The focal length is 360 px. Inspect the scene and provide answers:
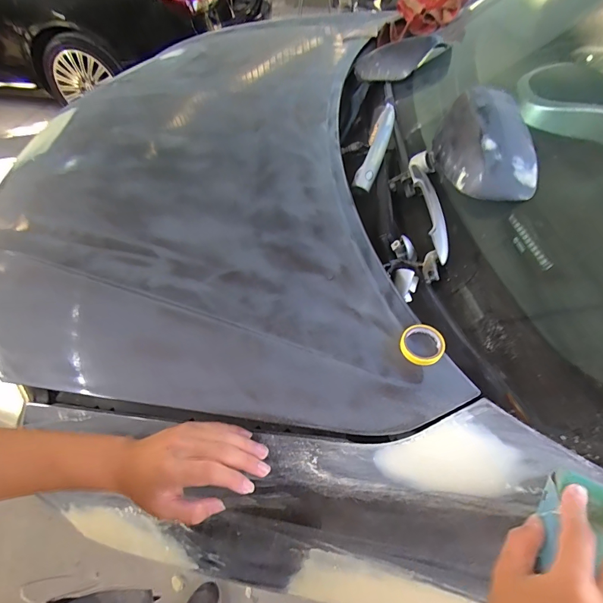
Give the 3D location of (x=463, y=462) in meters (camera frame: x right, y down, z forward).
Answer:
(0.163, 0.162, 0.364)

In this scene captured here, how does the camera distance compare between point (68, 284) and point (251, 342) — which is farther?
point (68, 284)

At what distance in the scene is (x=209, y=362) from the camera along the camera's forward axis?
0.437m

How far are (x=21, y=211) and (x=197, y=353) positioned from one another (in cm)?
47.4

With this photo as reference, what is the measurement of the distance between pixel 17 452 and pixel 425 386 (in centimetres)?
43.2

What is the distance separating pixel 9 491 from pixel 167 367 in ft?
0.634

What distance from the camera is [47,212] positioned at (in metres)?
0.641

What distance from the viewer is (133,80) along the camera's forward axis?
96.2 centimetres

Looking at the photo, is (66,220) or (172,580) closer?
(66,220)

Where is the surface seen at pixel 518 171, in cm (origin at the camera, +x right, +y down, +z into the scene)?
(29.4, -17.6, 49.2)

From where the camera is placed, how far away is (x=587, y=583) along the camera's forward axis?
259mm

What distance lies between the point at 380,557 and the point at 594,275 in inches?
18.31

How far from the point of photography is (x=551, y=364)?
406 millimetres

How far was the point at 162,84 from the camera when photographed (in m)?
0.920

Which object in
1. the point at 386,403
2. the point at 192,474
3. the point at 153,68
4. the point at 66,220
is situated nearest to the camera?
the point at 192,474

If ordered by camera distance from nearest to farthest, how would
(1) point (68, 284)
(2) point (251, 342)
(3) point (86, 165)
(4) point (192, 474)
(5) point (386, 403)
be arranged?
(4) point (192, 474) → (5) point (386, 403) → (2) point (251, 342) → (1) point (68, 284) → (3) point (86, 165)

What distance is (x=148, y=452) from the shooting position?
0.376m

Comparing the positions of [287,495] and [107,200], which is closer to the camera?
[287,495]

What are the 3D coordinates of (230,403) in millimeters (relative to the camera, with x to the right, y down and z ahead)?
(-80, 115, 409)

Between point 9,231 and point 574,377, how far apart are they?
0.839 metres

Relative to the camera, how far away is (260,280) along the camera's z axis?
1.641 ft

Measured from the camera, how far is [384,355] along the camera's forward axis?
417 mm

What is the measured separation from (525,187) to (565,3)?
98.4 cm
